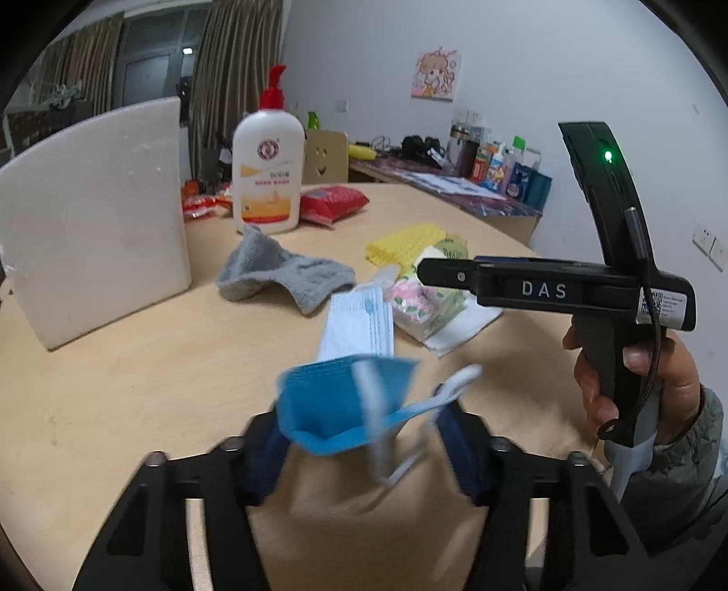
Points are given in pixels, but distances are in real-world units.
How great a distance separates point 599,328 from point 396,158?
1170mm

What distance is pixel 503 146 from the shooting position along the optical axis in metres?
0.868

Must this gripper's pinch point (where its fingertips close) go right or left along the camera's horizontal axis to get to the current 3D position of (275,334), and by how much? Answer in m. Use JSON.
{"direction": "left", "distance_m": 0.062}

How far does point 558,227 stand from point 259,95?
344.0 centimetres

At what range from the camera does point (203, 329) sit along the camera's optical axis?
177mm

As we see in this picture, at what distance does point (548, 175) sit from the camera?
0.804 metres

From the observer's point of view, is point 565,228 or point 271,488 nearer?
point 271,488

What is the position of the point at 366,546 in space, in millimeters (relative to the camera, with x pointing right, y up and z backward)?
(0, -101, -92)

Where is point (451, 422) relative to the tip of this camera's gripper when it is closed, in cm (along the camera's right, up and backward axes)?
(3.1, -0.4, 3.6)

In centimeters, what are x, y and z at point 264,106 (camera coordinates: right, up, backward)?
(-10.5, 21.7, -21.4)

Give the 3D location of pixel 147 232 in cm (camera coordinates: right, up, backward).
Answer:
(-15.9, 6.1, -15.1)

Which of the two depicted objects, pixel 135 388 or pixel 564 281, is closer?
pixel 564 281

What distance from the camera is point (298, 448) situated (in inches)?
4.97

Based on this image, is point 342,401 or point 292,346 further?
point 292,346

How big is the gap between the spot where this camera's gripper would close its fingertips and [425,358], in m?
0.072

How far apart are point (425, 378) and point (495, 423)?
2.17 inches

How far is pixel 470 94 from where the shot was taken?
910 millimetres

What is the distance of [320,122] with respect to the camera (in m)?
1.934

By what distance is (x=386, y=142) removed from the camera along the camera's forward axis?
1409mm

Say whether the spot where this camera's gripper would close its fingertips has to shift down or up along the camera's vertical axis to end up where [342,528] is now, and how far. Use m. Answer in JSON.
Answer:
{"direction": "down", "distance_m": 0.059}

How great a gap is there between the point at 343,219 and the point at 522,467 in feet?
1.207

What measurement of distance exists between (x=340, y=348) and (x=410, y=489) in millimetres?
83

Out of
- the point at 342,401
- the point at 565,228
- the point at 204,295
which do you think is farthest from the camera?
the point at 565,228

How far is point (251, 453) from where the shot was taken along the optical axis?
0.073 m

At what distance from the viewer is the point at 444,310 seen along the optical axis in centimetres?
20.5

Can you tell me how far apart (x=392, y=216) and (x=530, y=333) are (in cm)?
27.5

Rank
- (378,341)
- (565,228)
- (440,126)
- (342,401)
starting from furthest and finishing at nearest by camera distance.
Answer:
(440,126) → (565,228) → (378,341) → (342,401)
